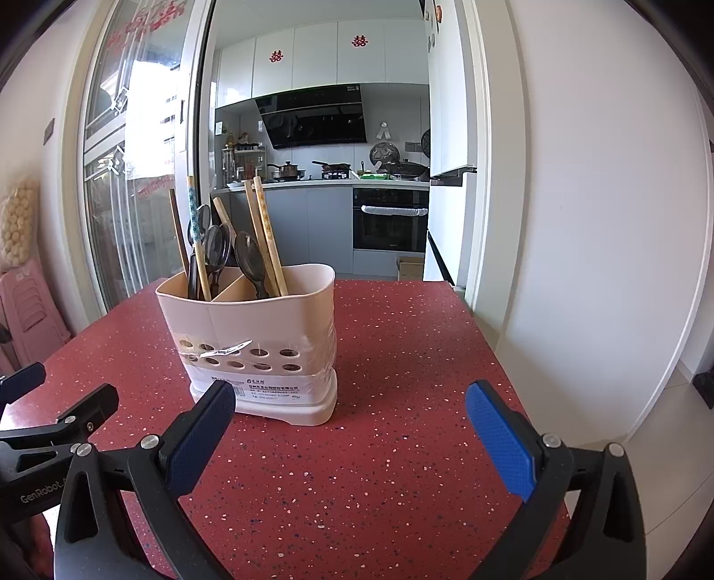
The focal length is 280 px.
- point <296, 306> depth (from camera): 18 centimetres.
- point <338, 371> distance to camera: 31 centimetres.
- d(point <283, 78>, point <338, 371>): 232 centimetres.
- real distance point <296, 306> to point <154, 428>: 21 centimetres.
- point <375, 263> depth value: 201 centimetres.
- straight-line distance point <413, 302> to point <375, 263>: 155 centimetres.
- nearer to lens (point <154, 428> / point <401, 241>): Point <154, 428>.
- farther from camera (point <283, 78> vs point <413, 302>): Point <283, 78>.
